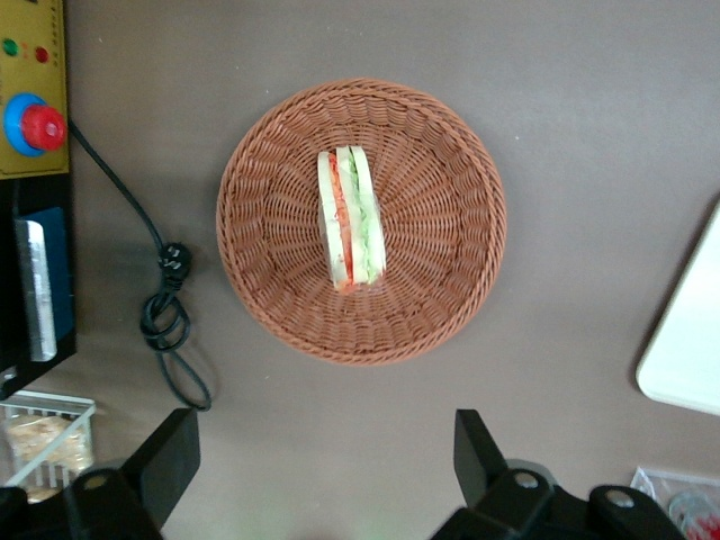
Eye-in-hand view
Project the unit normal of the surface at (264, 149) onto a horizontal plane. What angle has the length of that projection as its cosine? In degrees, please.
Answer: 27
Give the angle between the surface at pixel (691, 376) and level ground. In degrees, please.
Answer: 1
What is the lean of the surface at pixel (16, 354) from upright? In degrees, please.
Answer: 5
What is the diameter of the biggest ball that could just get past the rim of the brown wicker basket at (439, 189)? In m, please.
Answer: 0.274
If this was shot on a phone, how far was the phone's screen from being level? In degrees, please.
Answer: 17
